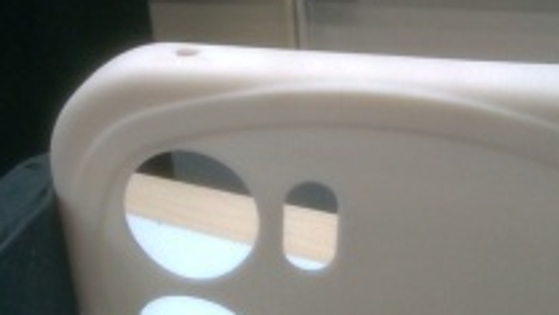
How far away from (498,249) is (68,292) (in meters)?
0.060

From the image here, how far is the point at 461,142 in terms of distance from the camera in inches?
2.65

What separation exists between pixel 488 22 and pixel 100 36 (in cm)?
102.2

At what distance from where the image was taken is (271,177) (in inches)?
2.87

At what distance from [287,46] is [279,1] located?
148 mm

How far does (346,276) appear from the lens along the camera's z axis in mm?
77

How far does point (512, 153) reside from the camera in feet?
0.219

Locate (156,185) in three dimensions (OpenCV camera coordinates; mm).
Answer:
(-136, 31, 645)

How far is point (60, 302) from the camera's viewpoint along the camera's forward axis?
0.083m

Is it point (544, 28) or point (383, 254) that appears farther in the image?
point (544, 28)

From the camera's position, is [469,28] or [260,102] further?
[469,28]

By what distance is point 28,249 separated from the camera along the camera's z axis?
0.074 metres

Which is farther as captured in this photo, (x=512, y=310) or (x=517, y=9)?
(x=517, y=9)

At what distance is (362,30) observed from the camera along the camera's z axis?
67.09 inches

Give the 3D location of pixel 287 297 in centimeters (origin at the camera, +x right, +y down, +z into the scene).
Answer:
(0.1, 1.9, 7.9)

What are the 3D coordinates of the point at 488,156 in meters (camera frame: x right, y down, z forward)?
(0.024, 0.000, 0.067)

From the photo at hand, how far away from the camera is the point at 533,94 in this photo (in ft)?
0.215

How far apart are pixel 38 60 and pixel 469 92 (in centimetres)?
158.5

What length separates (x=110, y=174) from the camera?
0.077m

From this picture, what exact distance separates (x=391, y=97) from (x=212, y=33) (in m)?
1.941
